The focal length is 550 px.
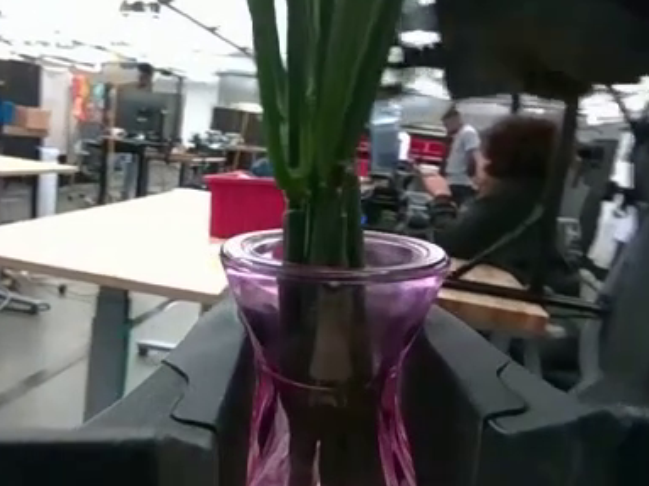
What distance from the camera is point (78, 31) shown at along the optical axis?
4539 millimetres

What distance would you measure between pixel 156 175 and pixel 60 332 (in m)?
2.355

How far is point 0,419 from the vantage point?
2007 millimetres

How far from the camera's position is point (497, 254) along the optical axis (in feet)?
5.931

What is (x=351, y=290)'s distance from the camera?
0.276ft

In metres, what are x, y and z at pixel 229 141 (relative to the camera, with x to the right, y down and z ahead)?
(-0.905, -0.961, 5.103)

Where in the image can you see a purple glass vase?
(326, 402)

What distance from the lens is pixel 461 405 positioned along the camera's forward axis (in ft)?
0.227

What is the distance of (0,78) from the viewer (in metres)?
3.982

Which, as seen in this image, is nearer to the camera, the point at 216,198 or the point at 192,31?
the point at 216,198

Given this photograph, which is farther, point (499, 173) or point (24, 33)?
point (24, 33)

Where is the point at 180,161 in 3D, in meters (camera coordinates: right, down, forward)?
(-1.355, -0.763, 5.019)

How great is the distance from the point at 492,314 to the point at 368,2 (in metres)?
1.415

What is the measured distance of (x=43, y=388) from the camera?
2296mm

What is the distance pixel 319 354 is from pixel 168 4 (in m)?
5.319

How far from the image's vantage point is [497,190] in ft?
6.635

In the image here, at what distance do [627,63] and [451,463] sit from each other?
0.409 ft

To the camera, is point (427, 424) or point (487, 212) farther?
point (487, 212)
